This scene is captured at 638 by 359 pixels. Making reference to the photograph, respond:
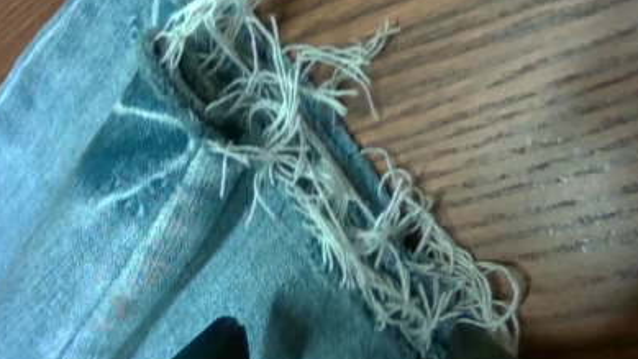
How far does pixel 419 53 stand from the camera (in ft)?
0.32

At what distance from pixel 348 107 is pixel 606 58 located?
0.155ft

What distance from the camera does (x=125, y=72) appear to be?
13.5 cm

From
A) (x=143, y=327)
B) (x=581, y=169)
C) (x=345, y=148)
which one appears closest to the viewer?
(x=581, y=169)

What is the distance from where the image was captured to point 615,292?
8.3 centimetres

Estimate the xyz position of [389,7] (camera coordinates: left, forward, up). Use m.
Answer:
(-0.014, 0.100, 0.033)

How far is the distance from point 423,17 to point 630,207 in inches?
1.88

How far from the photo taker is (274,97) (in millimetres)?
107

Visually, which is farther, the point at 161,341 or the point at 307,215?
the point at 161,341

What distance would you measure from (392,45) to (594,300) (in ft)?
0.19

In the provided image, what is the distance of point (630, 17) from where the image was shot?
3.08 inches

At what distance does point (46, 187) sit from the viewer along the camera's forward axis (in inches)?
6.28

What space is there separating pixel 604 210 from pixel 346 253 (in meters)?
0.04

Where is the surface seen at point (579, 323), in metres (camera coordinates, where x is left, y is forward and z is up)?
(-0.043, 0.086, -0.024)

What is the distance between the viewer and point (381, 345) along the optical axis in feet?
0.33

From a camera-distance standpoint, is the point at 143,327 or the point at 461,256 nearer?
the point at 461,256

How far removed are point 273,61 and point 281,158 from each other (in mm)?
21

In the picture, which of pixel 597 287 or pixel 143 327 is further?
pixel 143 327

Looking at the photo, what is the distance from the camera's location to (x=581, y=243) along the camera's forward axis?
85mm

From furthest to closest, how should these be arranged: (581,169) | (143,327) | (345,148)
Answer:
(143,327) > (345,148) > (581,169)

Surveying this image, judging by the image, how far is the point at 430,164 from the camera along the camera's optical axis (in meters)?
0.10

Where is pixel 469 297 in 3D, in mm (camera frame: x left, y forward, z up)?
(-27, 95, -21)
